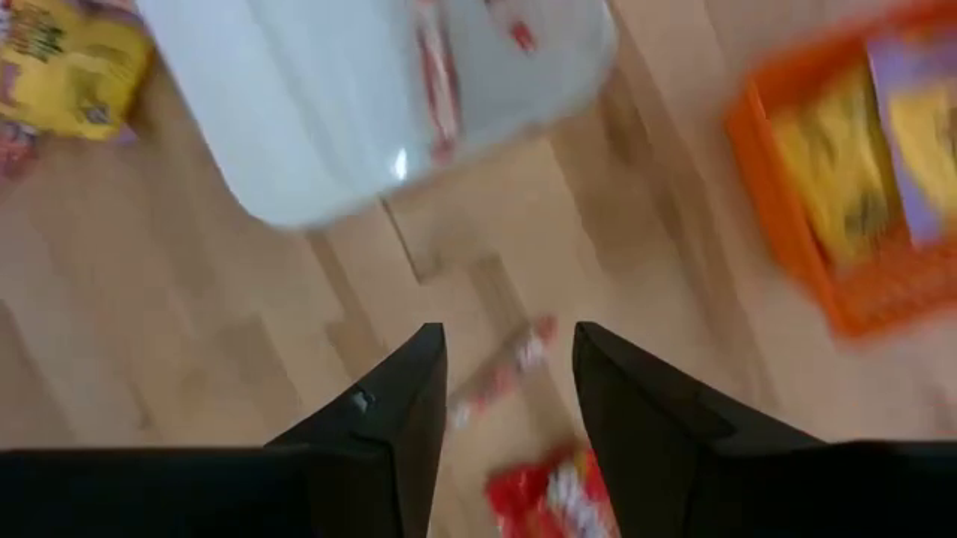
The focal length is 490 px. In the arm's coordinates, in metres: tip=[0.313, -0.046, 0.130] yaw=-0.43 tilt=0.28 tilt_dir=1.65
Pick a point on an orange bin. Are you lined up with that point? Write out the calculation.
Orange bin: at (899, 286)
Spot straight below the gripper: (536, 273)
Error right in the picture ≈ 0.147 m
Error up in the picture ≈ 0.001 m
Picture right, in the arm's axes = (cos(yaw), sin(yaw)) = (cos(-0.43), sin(-0.43)) = (0.909, -0.417)
Picture up, in the arm's axes = (-sin(yaw), cos(yaw)) = (0.417, 0.909)
Move = error right * picture right + error up * picture up = 0.147 * (0.909, -0.417) + 0.001 * (0.417, 0.909) = (0.134, -0.060) m
New position = tip + move = (0.313, -0.046) + (0.134, -0.060) = (0.447, -0.106) m
Length of the move = sqrt(0.134^2 + (-0.060)^2) = 0.147 m
Lined up (within 0.02 m)? 0.147 >= 0.02, so no
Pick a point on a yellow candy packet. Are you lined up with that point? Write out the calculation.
Yellow candy packet: at (829, 139)
Spot straight below the gripper: (536, 273)
Error right in the picture ≈ 0.124 m
Error up in the picture ≈ 0.062 m
Picture right, in the arm's axes = (cos(yaw), sin(yaw)) = (cos(-0.43), sin(-0.43)) = (0.909, -0.417)
Picture up, in the arm's axes = (-sin(yaw), cos(yaw)) = (0.417, 0.909)
Move = error right * picture right + error up * picture up = 0.124 * (0.909, -0.417) + 0.062 * (0.417, 0.909) = (0.139, 0.005) m
New position = tip + move = (0.313, -0.046) + (0.139, 0.005) = (0.452, -0.041) m
Length of the move = sqrt(0.139^2 + 0.005^2) = 0.139 m
Lined up (within 0.02 m)? 0.139 >= 0.02, so no
